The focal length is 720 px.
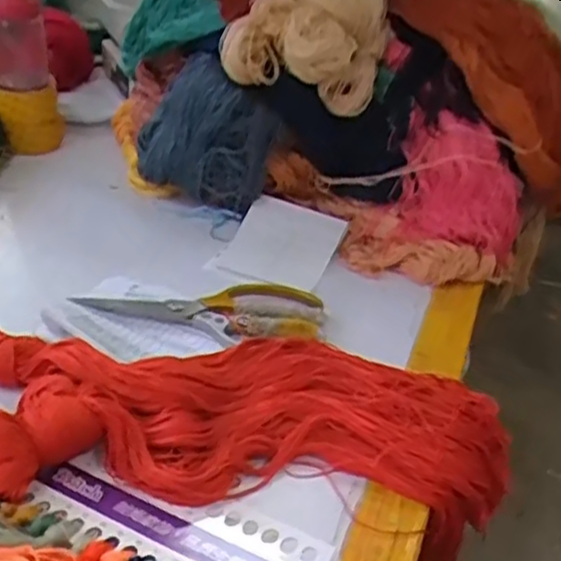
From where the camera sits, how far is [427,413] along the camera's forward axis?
526mm

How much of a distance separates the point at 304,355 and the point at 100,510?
19.2cm

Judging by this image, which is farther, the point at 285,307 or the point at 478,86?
the point at 478,86

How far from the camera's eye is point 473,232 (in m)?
0.774

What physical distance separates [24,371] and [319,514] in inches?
9.58

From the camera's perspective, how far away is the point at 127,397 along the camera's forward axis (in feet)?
1.629

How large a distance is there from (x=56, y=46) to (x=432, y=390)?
0.861 metres

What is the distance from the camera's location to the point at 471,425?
533mm

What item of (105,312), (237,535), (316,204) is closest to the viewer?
(237,535)

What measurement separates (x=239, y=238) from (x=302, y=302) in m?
0.139

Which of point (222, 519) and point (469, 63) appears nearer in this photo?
point (222, 519)

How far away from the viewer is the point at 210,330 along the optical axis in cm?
61.5

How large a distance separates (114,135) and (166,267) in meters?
0.302

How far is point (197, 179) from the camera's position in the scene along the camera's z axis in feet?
2.590

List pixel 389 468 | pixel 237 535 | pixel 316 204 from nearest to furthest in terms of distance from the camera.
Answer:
1. pixel 237 535
2. pixel 389 468
3. pixel 316 204

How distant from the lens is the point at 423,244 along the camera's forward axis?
2.505 ft

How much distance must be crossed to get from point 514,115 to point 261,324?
1.334 ft

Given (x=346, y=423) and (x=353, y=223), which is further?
(x=353, y=223)

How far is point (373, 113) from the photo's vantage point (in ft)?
2.677

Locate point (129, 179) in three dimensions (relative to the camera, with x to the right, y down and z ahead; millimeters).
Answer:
(-177, -119, 852)

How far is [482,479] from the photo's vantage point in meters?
0.503

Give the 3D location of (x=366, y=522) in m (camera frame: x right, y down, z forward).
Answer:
(0.057, 0.159, 0.473)

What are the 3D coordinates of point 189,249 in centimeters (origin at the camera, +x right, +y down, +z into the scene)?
(-9.7, -3.3, 77.0)
